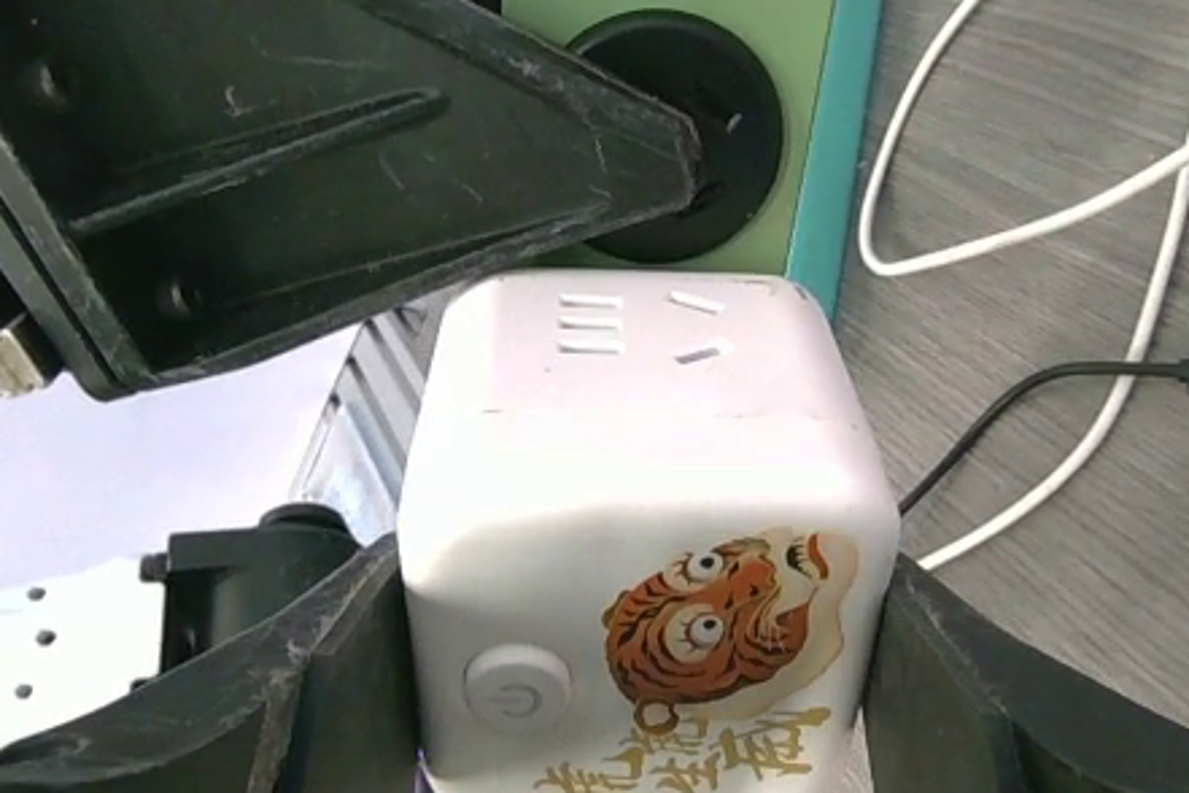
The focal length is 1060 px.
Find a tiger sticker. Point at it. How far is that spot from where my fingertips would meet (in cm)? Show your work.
Where the fingertips would meet: pixel (652, 574), depth ≈ 14.9 cm
Tiger sticker: pixel (732, 629), depth ≈ 12.3 cm
Ahead = object depth − fingertip depth = 12.3 − 14.9 = -2.6 cm
Right of the fingertips ≈ 1.0 cm
Down from the fingertips ≈ 0.3 cm
Straight-line distance = √(ahead² + right² + down²) = √((-2.6)² + 1.0² + 0.3²) = 2.8 cm
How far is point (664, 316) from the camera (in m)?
0.142
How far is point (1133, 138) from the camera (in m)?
0.288
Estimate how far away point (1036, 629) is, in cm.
28.2
